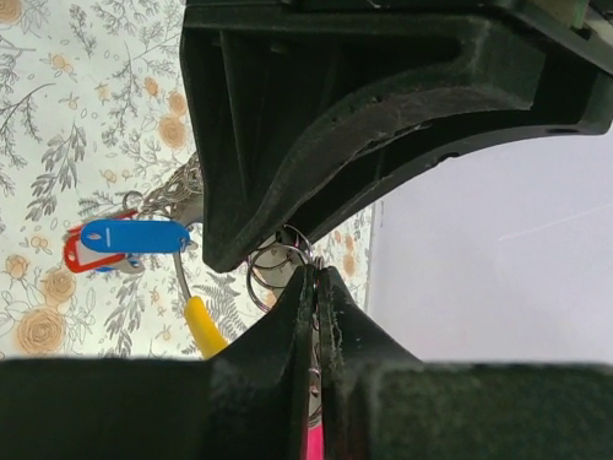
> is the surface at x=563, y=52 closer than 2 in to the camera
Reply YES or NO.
NO
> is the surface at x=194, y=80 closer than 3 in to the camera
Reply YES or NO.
NO
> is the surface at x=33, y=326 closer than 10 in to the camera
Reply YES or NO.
NO
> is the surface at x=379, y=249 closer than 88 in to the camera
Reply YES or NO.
YES
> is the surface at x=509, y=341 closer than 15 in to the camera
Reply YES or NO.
NO
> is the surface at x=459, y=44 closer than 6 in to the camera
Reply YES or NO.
YES
